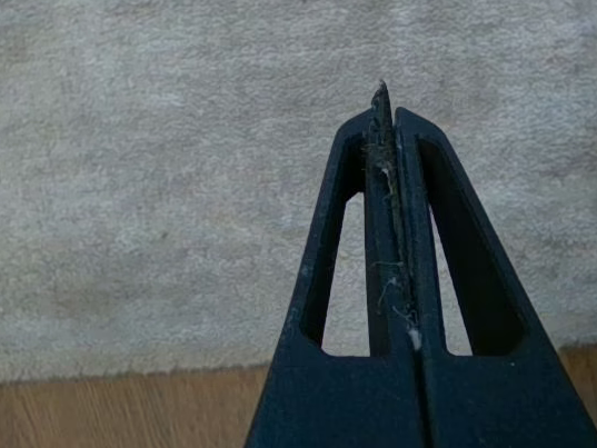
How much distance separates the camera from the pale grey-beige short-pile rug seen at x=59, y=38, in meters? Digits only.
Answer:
0.523
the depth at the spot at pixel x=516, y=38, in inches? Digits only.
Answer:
19.2
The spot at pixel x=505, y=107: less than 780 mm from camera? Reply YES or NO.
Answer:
YES.
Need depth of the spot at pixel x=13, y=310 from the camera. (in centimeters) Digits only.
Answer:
58.3
